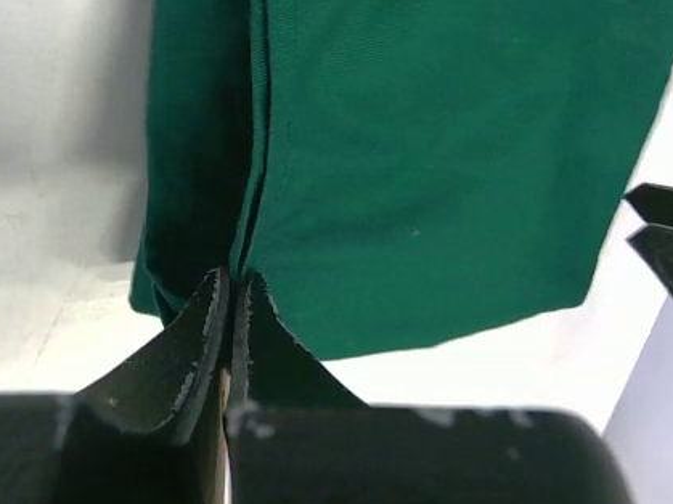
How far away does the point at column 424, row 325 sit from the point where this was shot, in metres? Roughly 0.316 metres.
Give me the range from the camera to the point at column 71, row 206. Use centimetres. Roughly 18.5 centimetres.
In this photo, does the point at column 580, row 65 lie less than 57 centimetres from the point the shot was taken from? Yes.
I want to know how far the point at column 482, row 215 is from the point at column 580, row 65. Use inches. Roughly 3.5 inches.
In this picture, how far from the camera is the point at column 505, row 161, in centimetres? Roughly 29.9 centimetres.
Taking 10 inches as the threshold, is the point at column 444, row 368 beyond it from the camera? Yes.
